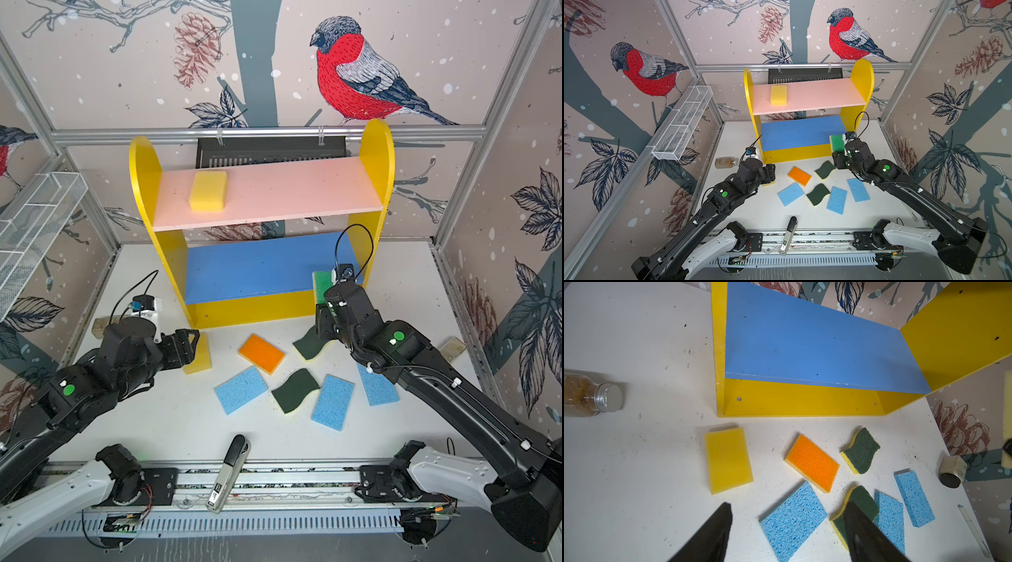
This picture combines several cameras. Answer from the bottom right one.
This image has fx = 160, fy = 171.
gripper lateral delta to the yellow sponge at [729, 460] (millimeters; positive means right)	-100
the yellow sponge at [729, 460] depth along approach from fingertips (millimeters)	159
